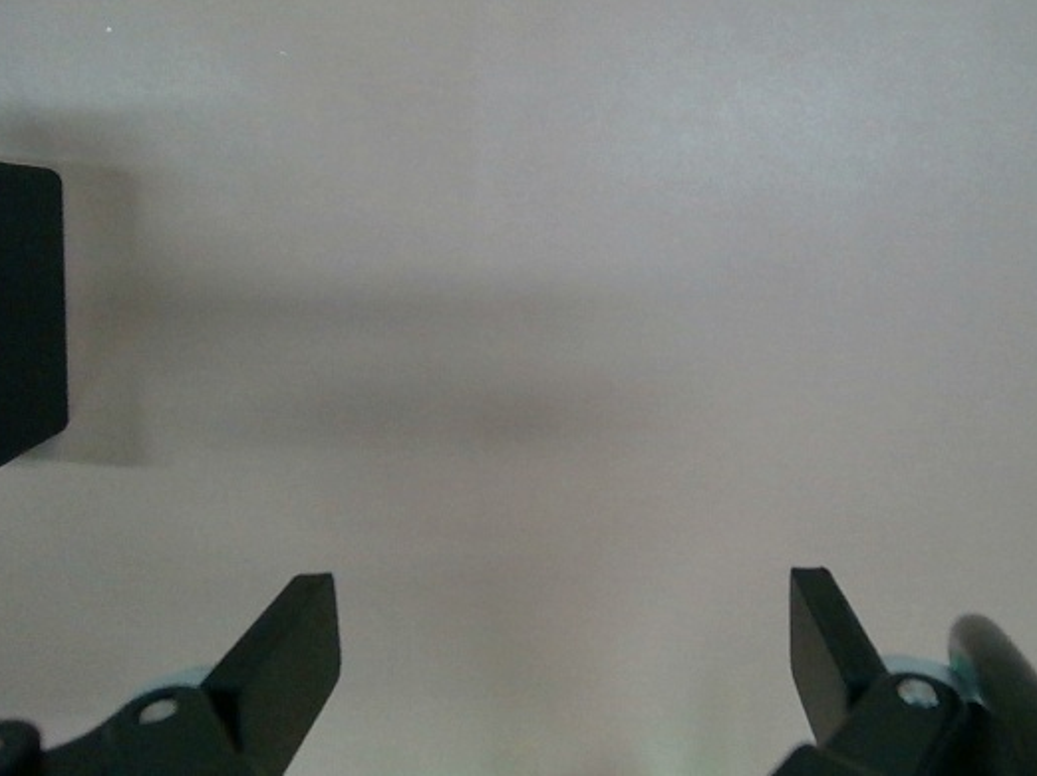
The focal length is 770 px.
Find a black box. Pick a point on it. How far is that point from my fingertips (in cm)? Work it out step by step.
Where the fingertips would meet: pixel (564, 582), depth ≈ 16.4 cm
Black box: pixel (20, 280), depth ≈ 56.9 cm
Forward = object depth - fingertip depth = 56.9 - 16.4 = 40.5 cm
Right of the fingertips ≈ -43.4 cm
Down from the fingertips ≈ -7.6 cm
Total distance = √(forward² + right² + down²) = √(40.5² + (-43.4)² + (-7.6)²) = 59.8 cm
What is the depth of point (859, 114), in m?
0.597
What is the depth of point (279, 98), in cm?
61.0
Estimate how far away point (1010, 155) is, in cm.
59.8
